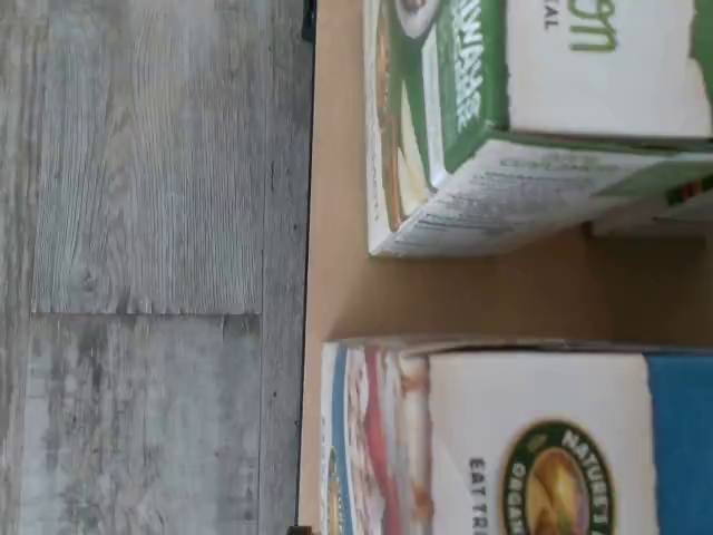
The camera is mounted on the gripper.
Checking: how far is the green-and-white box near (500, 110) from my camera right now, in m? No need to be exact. About 0.13 meters from the camera.
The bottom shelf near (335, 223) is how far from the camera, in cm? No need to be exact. The depth is 33 centimeters.
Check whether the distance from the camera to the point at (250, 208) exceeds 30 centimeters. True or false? True
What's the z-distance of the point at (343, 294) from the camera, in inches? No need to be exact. Around 13 inches.
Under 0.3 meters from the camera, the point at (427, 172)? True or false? True
